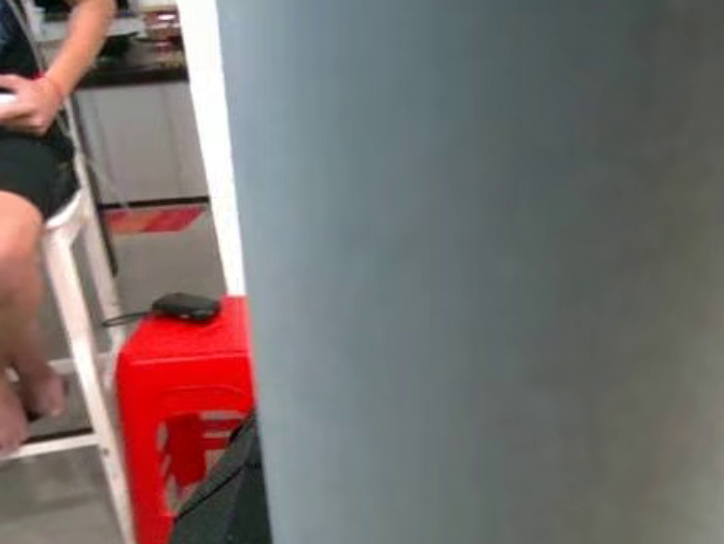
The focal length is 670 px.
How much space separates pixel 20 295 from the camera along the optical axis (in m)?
1.044

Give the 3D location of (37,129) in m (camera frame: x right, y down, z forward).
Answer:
(-0.532, -0.232, 1.129)

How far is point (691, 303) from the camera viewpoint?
40 mm

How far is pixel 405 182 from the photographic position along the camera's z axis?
42mm

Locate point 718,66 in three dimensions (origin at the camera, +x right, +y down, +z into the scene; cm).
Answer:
(2.0, -1.1, 3.6)

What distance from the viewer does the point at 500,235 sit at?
4.1 centimetres

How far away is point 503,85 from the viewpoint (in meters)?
0.038

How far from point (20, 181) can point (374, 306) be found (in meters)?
1.165

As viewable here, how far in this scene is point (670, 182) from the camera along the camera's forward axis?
3.8 centimetres

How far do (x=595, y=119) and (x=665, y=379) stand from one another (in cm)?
1.8

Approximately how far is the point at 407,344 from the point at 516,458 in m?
0.011

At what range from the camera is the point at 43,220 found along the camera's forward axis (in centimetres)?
107.5

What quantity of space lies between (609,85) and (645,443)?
0.024m

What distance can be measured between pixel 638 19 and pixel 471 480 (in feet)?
0.106

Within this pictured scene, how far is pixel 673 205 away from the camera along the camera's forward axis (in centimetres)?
3.8

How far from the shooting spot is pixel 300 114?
0.044 m

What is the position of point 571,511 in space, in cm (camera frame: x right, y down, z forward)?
(1.5, 1.8, 4.7)

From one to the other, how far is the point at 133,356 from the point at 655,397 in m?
1.088
